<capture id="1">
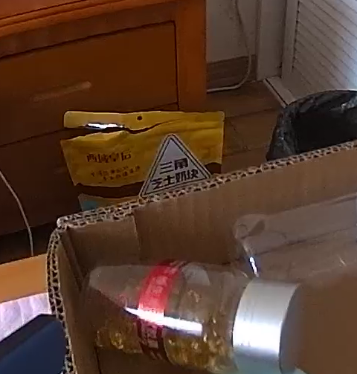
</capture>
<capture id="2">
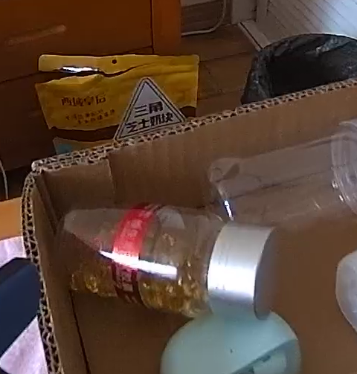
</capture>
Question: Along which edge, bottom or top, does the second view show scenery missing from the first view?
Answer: bottom

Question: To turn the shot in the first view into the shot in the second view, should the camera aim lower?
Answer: yes

